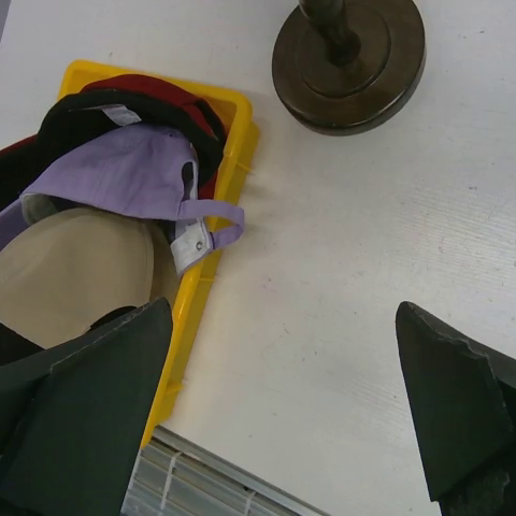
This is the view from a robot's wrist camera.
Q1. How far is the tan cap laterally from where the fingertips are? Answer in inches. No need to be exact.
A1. Left: 7 inches

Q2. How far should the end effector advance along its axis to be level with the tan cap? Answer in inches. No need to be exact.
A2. 5 inches

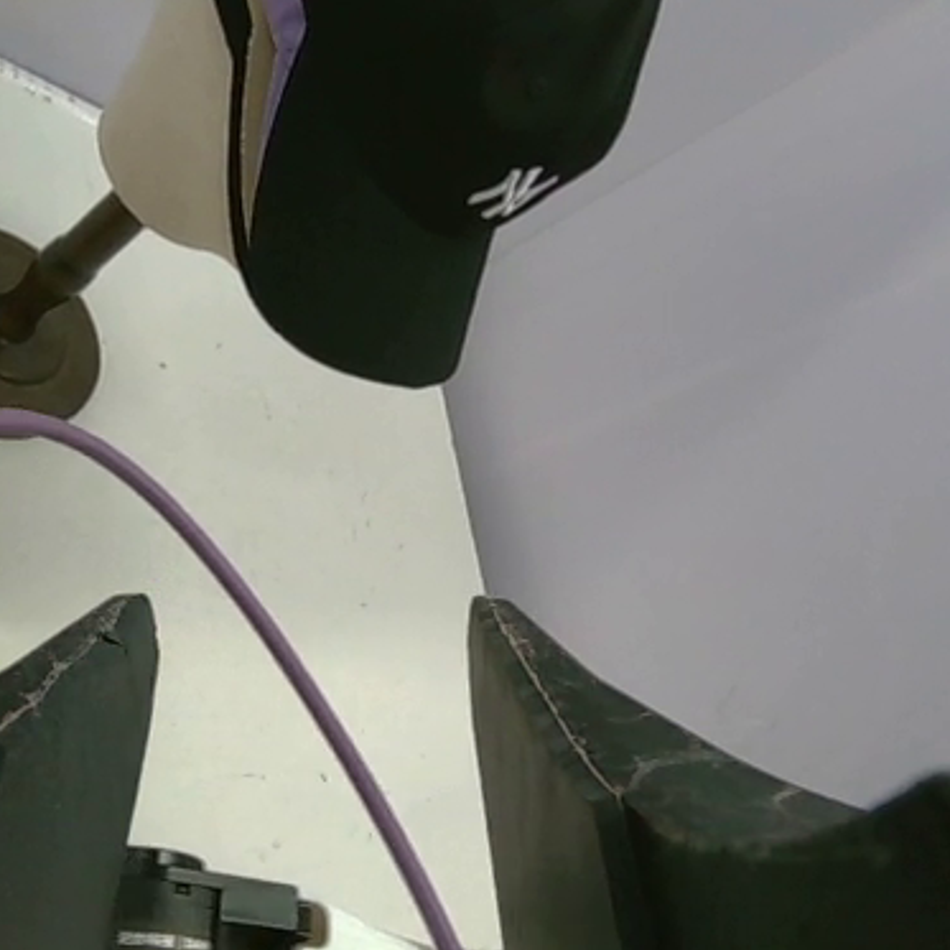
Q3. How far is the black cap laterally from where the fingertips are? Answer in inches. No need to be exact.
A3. Right: 2 inches

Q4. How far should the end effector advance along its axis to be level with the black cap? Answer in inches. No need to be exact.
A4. 11 inches

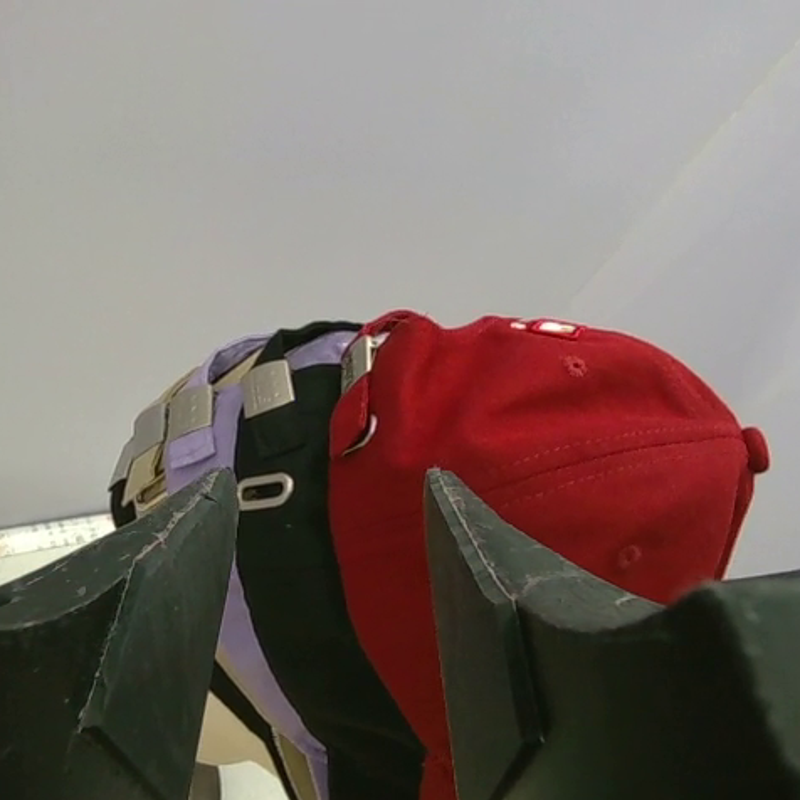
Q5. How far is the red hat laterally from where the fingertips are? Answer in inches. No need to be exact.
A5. Right: 3 inches

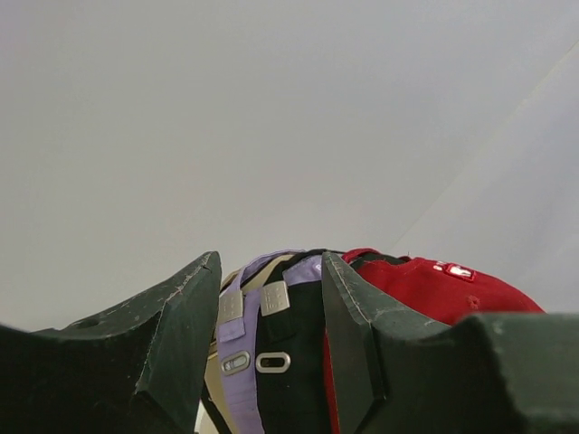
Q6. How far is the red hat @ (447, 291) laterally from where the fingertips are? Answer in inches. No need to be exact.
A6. Right: 4 inches

